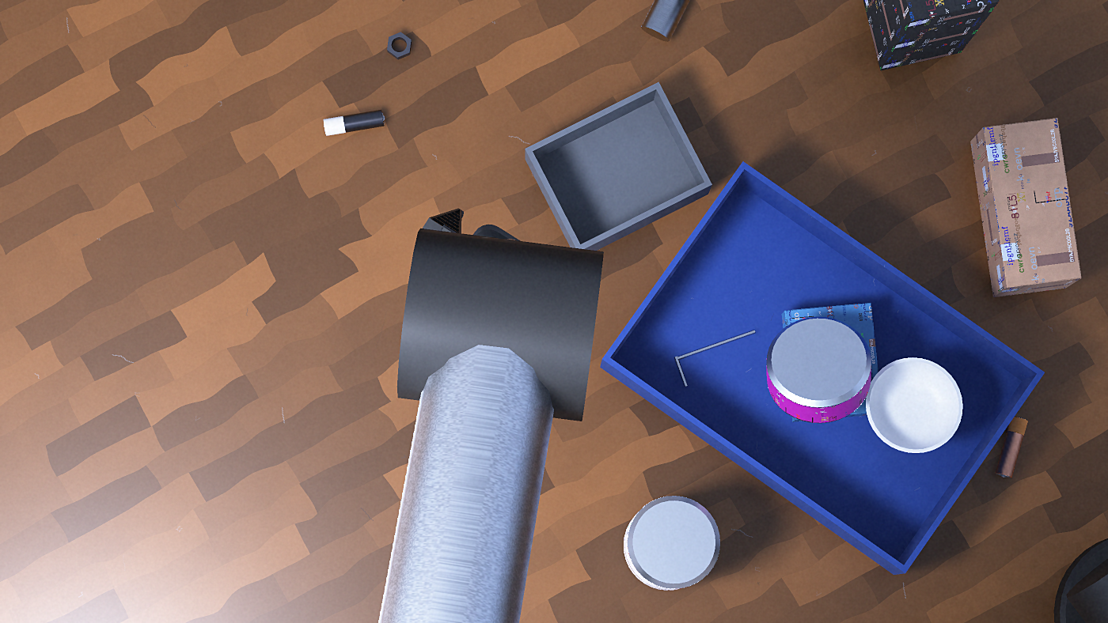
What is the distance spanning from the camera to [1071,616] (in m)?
2.350

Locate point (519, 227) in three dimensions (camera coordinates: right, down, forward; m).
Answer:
(-0.029, -0.071, 2.417)

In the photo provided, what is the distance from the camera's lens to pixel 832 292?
94.89 inches

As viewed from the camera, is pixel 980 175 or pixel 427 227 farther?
pixel 980 175

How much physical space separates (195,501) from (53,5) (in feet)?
1.442

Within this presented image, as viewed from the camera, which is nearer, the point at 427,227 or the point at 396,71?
the point at 427,227

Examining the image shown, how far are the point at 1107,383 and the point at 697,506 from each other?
0.383m

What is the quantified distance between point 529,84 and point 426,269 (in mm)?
694

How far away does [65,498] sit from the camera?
239.0 cm

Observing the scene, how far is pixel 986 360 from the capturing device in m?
2.405

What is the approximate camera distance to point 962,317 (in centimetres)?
233.6

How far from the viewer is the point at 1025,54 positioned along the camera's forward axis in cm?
243.6

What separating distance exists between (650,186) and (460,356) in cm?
69.2

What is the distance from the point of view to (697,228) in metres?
2.343

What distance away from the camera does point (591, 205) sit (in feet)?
7.929

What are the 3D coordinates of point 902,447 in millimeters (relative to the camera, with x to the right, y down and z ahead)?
(285, 111, 2340)
